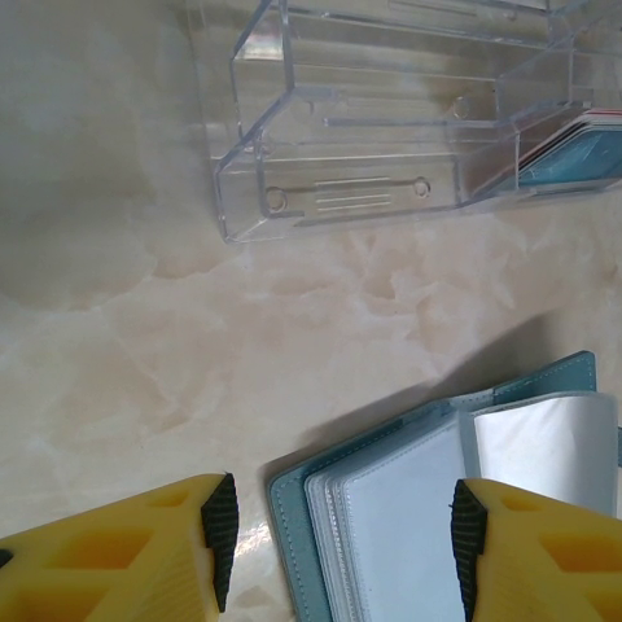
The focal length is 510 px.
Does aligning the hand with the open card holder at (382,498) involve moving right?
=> Yes
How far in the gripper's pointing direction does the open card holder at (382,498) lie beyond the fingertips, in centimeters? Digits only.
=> 6.2
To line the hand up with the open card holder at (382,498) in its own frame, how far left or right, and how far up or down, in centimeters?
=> 1.3 right, then 6.3 down
